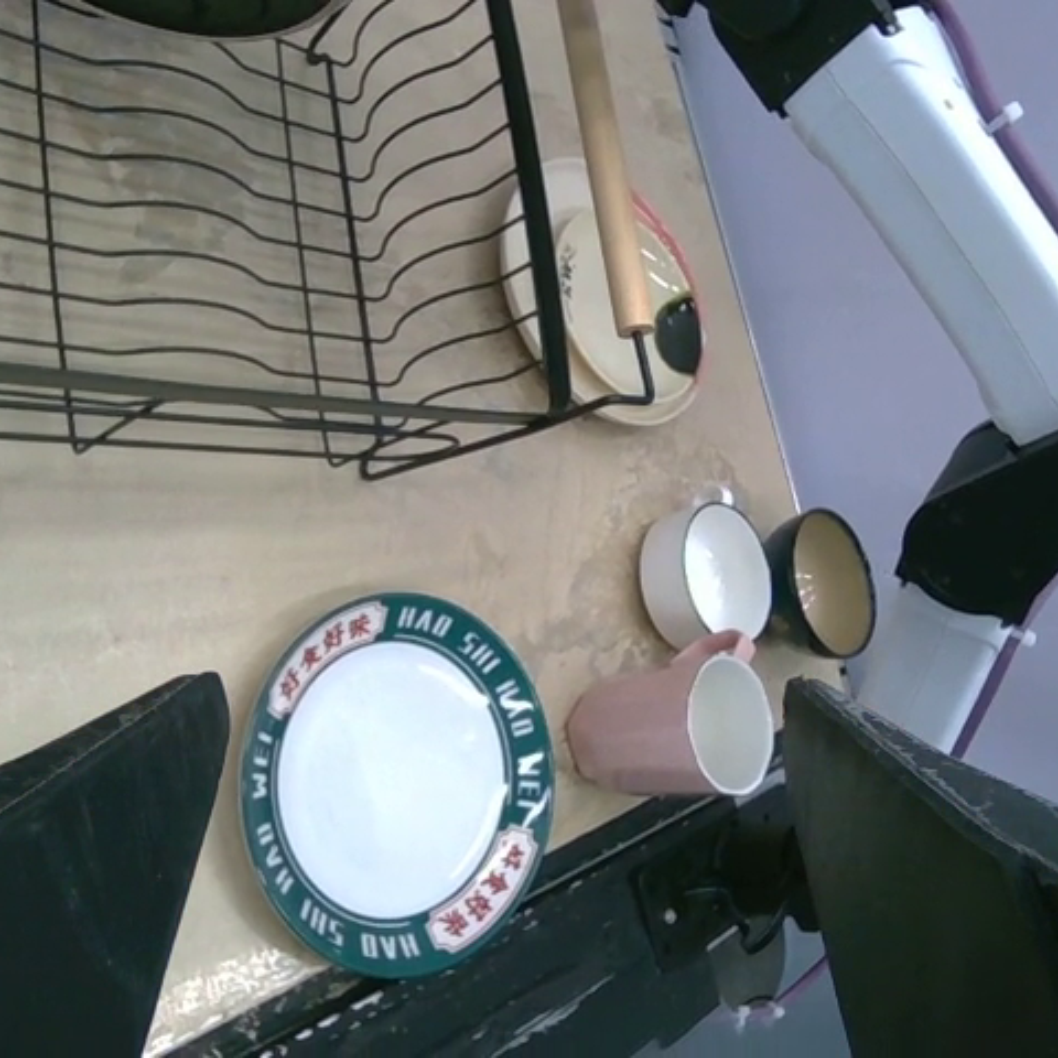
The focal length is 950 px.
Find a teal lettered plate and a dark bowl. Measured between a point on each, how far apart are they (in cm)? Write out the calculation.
Teal lettered plate: pixel (395, 792), depth ≈ 51.9 cm
Dark bowl: pixel (825, 611), depth ≈ 75.9 cm
Offset in the image plane ≈ 31.5 cm
Depth offset = 75.9 - 51.9 = 24.0 cm
Total distance = √(offset in the image plane² + depth offset²) = √(31.5² + 24.0²) = 39.6 cm
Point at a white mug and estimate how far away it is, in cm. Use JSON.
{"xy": [702, 552], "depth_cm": 68.6}
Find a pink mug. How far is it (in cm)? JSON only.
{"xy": [668, 726], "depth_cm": 54.6}
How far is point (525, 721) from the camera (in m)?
0.577
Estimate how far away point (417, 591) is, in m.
0.537
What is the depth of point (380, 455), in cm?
56.5
